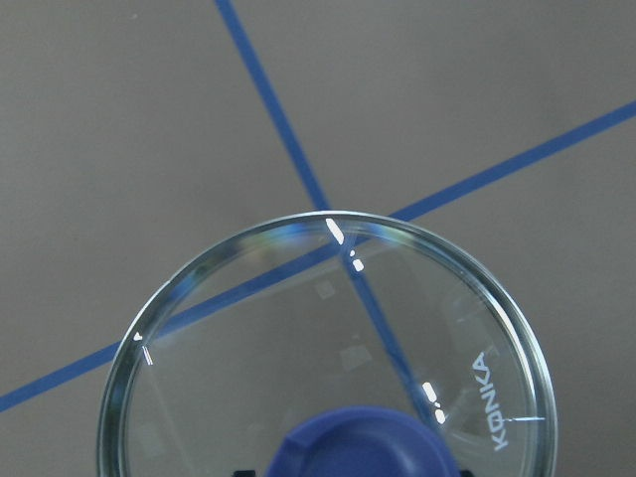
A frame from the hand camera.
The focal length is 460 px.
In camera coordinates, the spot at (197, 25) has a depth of 32.2 centimeters.
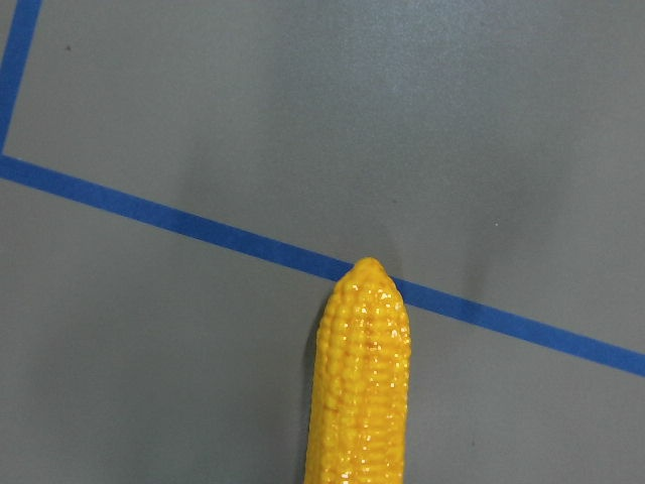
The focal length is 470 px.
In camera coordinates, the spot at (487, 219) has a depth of 20.1 centimeters.
